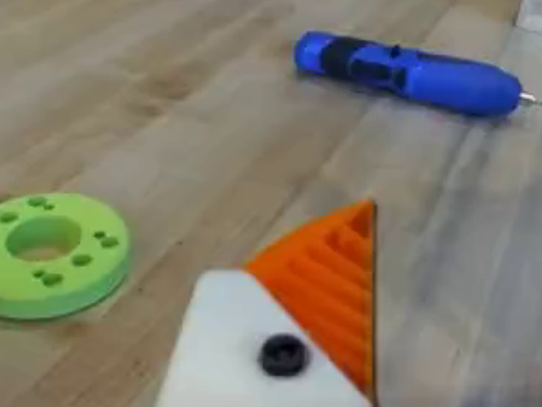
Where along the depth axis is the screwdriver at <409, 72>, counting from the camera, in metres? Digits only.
0.593
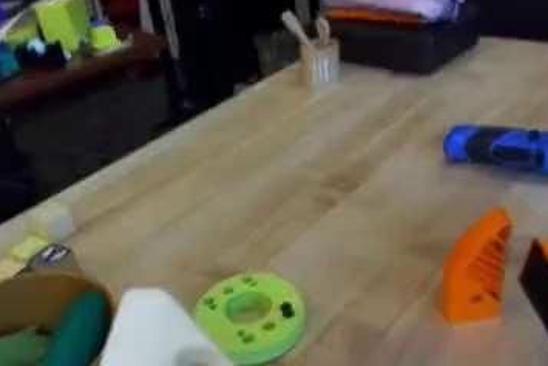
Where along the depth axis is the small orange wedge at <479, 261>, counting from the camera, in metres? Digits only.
0.412
